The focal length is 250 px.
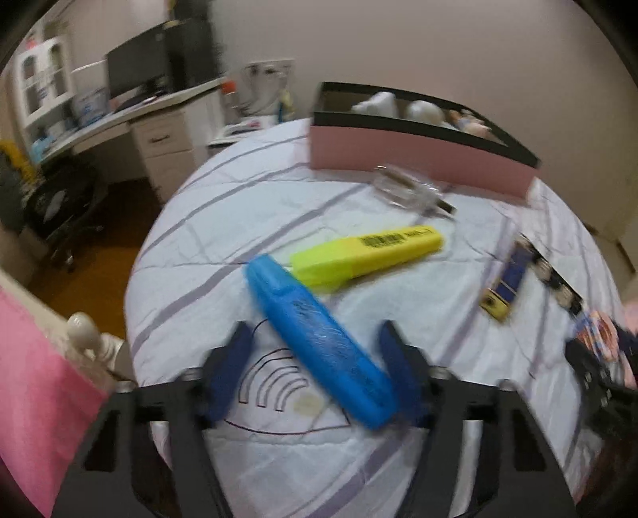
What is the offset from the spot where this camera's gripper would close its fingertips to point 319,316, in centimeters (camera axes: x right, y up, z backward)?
(0.3, 1.1, 2.5)

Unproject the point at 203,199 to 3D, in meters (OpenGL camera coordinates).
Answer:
(-0.093, 0.053, -0.188)

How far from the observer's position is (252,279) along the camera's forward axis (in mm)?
121

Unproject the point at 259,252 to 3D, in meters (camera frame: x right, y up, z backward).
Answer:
(-0.033, 0.006, -0.149)

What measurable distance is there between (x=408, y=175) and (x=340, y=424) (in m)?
0.19

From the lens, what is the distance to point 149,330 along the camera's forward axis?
0.362ft

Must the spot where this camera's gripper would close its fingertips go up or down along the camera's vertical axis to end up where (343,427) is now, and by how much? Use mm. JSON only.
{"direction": "down", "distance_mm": 33}

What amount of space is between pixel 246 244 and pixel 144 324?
82 mm

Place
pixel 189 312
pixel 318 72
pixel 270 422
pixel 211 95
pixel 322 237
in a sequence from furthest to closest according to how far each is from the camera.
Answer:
pixel 318 72, pixel 211 95, pixel 322 237, pixel 189 312, pixel 270 422

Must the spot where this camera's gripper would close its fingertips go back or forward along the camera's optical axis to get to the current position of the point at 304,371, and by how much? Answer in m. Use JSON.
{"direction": "back", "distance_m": 0.030}

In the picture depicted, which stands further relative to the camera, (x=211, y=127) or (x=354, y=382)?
(x=211, y=127)

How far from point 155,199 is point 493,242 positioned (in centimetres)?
187.3

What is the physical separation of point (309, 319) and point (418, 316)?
0.06 m

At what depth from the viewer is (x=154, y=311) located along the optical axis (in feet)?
0.39

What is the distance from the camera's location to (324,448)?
0.08m

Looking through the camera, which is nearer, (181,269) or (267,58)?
(181,269)

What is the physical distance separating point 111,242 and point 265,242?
1.65 metres

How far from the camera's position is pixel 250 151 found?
0.821 ft

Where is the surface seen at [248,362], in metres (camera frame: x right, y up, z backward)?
(-0.029, -0.045, -0.101)

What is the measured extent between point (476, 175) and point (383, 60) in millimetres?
1198

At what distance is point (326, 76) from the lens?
1019 mm

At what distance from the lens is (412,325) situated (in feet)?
0.38

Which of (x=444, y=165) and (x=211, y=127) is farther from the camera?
(x=211, y=127)

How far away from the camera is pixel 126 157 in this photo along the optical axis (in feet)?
4.72

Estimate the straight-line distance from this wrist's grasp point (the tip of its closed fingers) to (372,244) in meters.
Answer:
0.06

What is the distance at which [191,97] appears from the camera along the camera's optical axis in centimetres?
77.0

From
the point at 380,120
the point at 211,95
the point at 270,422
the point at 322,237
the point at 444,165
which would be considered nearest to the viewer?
the point at 270,422
